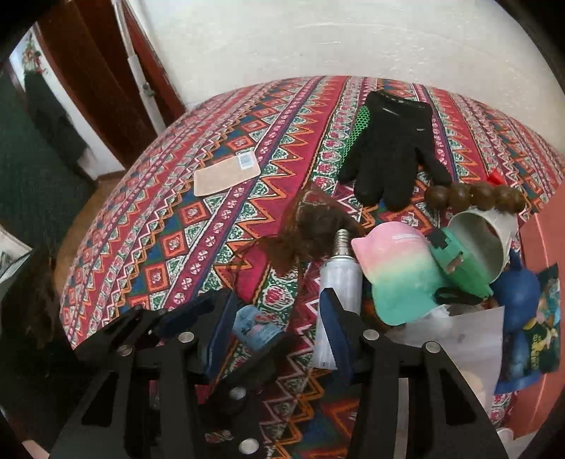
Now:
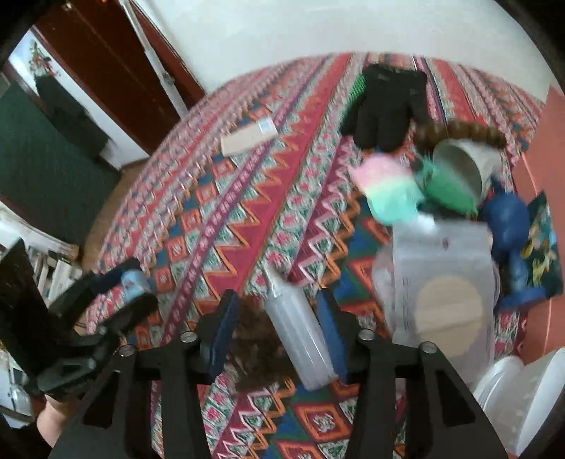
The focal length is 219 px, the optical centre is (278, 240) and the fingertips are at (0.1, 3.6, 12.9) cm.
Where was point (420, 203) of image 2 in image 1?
[435, 288]
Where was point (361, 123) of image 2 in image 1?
[364, 169]
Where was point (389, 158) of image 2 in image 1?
[397, 222]
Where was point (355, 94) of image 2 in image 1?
[357, 129]
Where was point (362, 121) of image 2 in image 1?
[366, 167]
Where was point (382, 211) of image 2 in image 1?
[390, 302]
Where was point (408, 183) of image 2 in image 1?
[423, 261]
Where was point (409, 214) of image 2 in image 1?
[422, 306]
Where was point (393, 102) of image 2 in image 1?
[402, 145]
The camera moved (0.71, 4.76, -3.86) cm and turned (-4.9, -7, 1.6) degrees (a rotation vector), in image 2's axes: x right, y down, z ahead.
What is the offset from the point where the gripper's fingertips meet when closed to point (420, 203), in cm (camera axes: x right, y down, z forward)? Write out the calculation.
Same point in image 1: (435, 288)
Lens distortion: too large to triangulate
Depth ≈ 13.4 cm
Right of the camera ≈ 10.3 cm
Down from the camera ≈ -2.7 cm
From the fingertips = (right, down, depth) − fingertips = (10.3, -2.7, 13.4) − (0.1, 3.6, 12.9) = (10.2, -6.3, 0.5) cm
If I closed now, would that point be between the fingertips? no
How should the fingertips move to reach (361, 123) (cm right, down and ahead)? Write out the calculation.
Same point in image 1: (364, 169)
Lens distortion: too large to triangulate
Depth ≈ 20.8 cm
Right of the camera ≈ 9.2 cm
Down from the camera ≈ -13.2 cm
From the fingertips = (right, down, depth) − fingertips = (9.2, -13.2, 20.8) − (0.1, 3.6, 12.9) = (9.1, -16.8, 7.9) cm
If I closed now, would that point be between the fingertips? no
